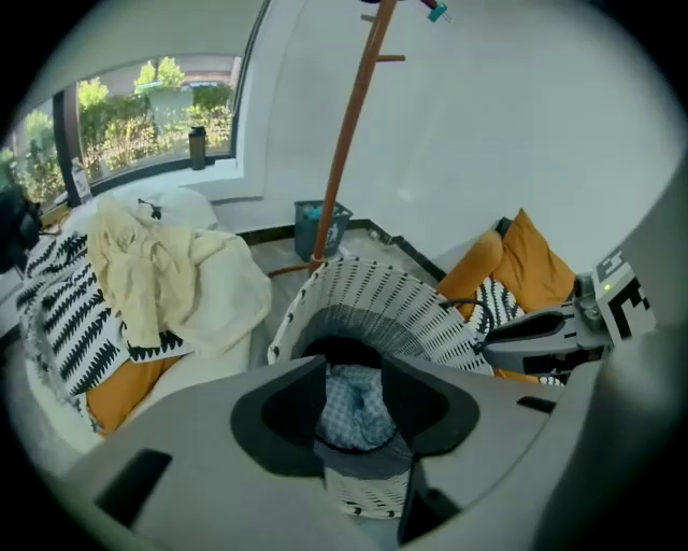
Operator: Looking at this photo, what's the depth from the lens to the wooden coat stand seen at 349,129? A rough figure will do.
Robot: 295 mm
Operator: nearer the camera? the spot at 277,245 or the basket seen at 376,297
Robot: The basket seen at 376,297
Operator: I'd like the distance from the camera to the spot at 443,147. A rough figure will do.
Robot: 793 mm
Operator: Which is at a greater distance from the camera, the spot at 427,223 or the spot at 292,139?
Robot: The spot at 427,223
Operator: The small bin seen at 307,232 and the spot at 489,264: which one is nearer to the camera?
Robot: The spot at 489,264
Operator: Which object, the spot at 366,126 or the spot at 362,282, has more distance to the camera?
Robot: The spot at 366,126
